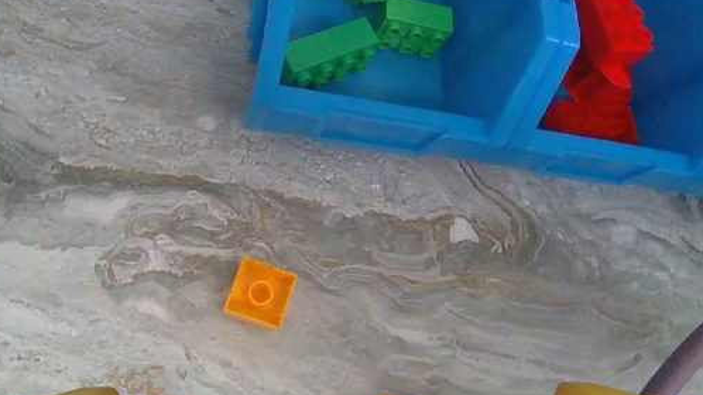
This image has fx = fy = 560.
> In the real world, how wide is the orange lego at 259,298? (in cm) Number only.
3.1
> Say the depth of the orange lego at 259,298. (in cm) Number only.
30.2
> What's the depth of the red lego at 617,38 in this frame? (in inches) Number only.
13.2
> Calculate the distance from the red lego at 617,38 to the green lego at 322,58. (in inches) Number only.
7.1
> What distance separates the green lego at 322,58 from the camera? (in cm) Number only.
33.5
